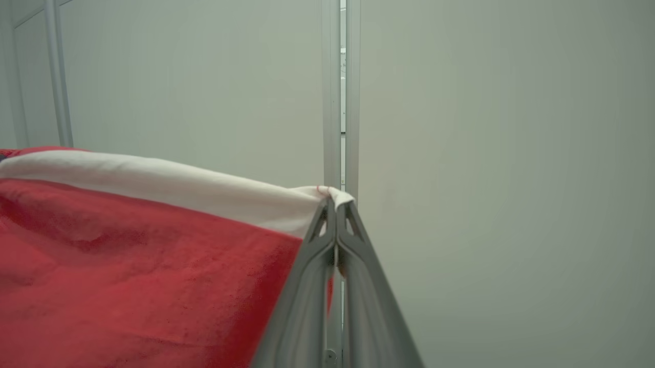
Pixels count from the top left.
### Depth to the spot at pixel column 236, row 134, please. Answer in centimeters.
55.2

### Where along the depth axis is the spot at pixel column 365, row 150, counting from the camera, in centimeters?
47.4

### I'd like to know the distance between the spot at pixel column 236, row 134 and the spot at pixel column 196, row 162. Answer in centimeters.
13.6

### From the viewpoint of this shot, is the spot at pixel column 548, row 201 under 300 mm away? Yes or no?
No

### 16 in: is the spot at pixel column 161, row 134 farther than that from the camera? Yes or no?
Yes

